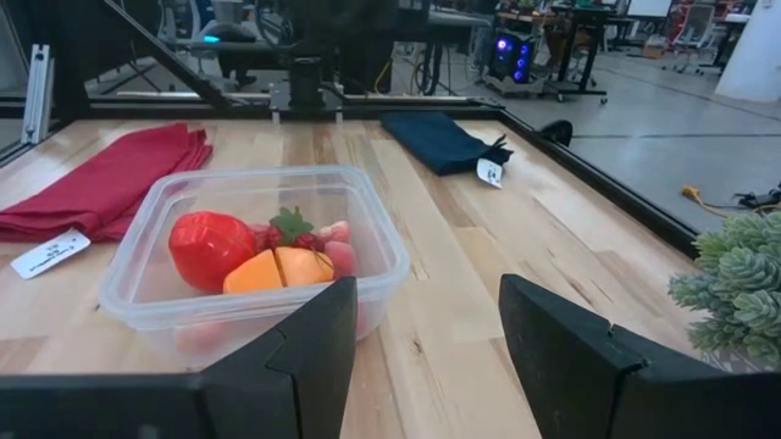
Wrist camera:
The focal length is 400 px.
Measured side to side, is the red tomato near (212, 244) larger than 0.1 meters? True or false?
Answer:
False
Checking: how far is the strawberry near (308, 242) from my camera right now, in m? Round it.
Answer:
0.31 meters
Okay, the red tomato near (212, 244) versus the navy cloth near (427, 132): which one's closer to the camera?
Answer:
The red tomato
